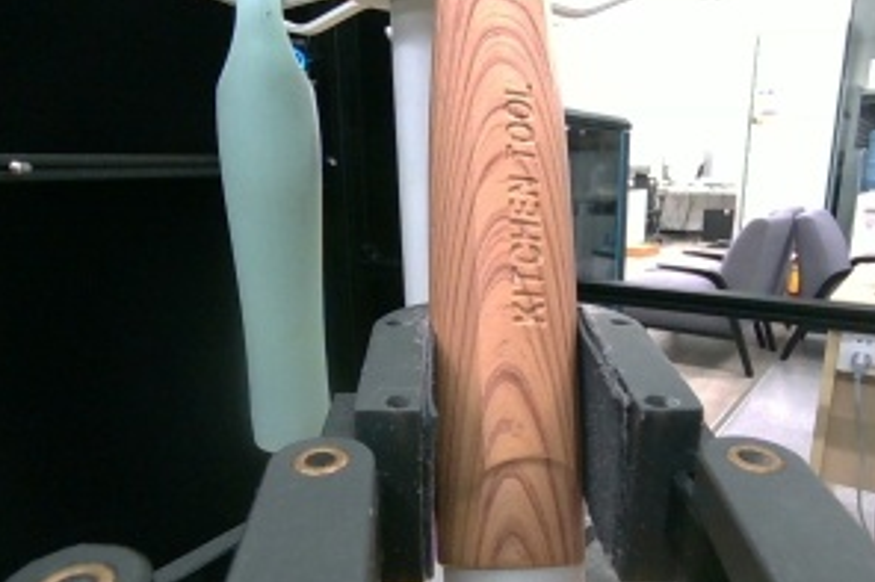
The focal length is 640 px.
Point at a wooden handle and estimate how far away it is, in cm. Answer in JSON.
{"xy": [504, 270], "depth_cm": 9.5}
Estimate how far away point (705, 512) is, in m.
0.07
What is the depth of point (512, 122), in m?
0.10
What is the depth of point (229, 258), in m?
1.31
